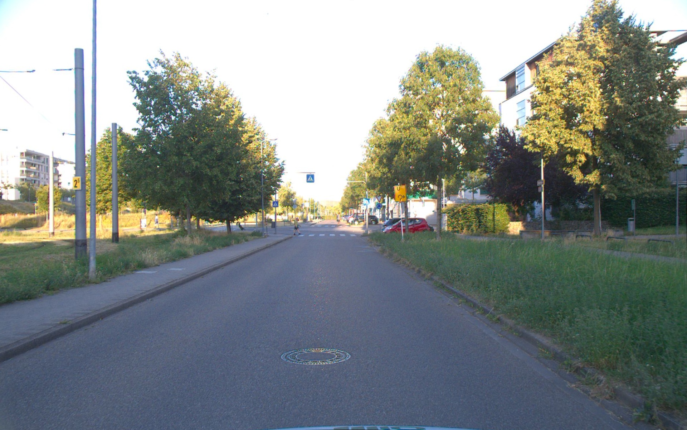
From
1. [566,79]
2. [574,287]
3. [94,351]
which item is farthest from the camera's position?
[566,79]

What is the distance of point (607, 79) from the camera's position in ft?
92.8

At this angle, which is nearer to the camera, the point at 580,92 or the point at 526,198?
the point at 580,92

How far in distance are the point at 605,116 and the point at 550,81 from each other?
2.84 meters

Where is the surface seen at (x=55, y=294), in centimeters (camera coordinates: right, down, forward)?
(-568, 152, 1118)

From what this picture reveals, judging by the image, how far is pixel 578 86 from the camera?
87.4ft

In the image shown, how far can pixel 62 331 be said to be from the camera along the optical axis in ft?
25.8

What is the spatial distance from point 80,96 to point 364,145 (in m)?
22.1

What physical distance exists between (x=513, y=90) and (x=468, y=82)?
118 feet

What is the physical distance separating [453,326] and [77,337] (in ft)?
17.1

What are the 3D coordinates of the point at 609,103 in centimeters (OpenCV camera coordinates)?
(1166, -462, 2585)

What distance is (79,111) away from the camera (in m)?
18.5

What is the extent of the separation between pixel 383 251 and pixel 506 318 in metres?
18.2

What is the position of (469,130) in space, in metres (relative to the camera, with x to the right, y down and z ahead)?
(5.37, -3.43, 25.69)

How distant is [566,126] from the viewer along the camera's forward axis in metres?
27.0

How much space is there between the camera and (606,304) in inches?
251

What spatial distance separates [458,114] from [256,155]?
901 inches

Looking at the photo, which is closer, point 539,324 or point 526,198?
point 539,324

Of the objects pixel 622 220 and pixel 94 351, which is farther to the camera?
pixel 622 220

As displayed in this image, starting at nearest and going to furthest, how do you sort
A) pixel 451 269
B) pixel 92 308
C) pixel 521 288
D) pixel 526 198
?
pixel 521 288 < pixel 92 308 < pixel 451 269 < pixel 526 198

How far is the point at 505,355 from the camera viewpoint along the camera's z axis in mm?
6578

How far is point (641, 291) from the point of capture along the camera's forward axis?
22.3 feet

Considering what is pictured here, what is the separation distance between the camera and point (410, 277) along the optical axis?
50.3 feet
